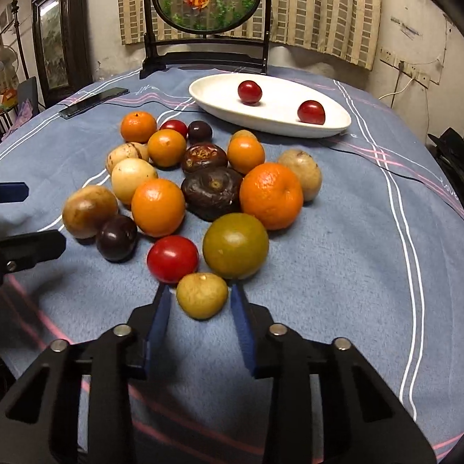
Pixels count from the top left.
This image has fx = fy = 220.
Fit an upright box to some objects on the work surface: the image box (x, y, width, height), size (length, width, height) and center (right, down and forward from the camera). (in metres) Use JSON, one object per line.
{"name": "pale yellow fruit", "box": [176, 273, 52, 47], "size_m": [0.025, 0.021, 0.021], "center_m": [-0.015, 0.036, 0.113]}
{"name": "green round fruit", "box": [203, 213, 66, 66], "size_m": [0.034, 0.030, 0.032], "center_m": [0.002, 0.013, 0.126]}
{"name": "brown round fruit", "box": [96, 214, 42, 48], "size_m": [0.029, 0.024, 0.019], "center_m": [-0.073, 0.007, 0.131]}

